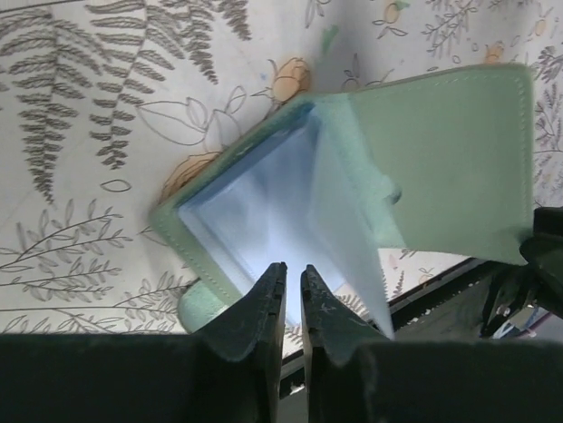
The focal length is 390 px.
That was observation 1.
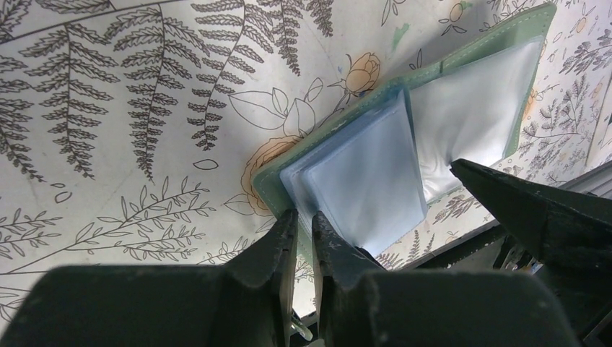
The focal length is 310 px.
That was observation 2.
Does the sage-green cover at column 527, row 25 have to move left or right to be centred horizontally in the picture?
Left.

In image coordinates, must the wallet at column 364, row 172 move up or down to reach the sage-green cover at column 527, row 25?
Up.

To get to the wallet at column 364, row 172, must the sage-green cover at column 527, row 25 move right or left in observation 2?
Left.

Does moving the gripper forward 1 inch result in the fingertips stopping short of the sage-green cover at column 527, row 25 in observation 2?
Yes.

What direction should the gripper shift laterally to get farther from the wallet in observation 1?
Left.

